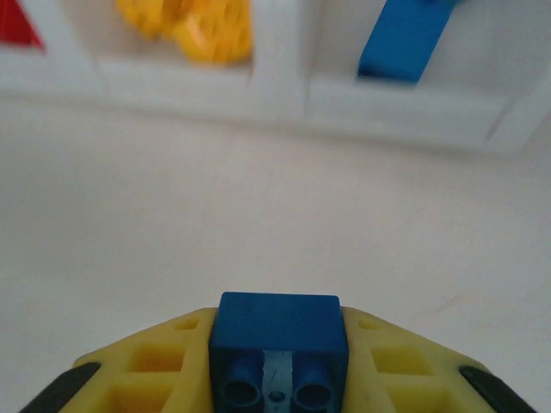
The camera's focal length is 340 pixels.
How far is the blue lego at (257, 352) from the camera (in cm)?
7.1
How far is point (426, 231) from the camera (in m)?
0.20
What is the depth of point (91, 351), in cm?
24.3
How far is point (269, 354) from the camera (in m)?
0.07
